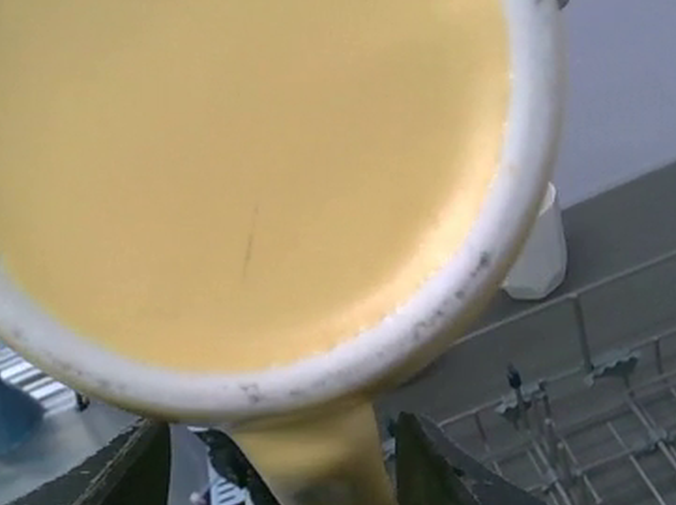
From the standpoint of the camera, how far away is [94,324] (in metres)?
0.08

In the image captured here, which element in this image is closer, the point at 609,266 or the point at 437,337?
the point at 437,337

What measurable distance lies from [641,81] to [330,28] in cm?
87.2

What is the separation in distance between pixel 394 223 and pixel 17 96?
0.151 feet

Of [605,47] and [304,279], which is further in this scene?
[605,47]

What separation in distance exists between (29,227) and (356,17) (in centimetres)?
4.5

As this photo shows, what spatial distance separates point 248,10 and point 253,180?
0.02m

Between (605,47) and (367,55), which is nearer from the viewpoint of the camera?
(367,55)

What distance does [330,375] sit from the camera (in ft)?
0.27

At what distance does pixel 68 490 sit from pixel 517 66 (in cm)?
7.8

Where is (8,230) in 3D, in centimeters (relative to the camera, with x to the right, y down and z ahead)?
(-3.8, -0.3, 8.3)

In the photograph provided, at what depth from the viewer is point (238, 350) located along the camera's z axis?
0.09 m

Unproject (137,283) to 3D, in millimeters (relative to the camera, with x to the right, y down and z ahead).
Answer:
(-23, 4, 85)

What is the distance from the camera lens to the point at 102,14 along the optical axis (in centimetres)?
8.6

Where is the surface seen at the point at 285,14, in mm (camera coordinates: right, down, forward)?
(-6, -27, 88)

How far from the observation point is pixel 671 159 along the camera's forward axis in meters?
0.89

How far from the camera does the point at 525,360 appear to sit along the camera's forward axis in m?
0.72

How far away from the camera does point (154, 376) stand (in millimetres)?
82

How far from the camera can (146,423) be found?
0.13 metres

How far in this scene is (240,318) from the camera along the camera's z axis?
8.6 centimetres

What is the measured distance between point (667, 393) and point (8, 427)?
0.76 m
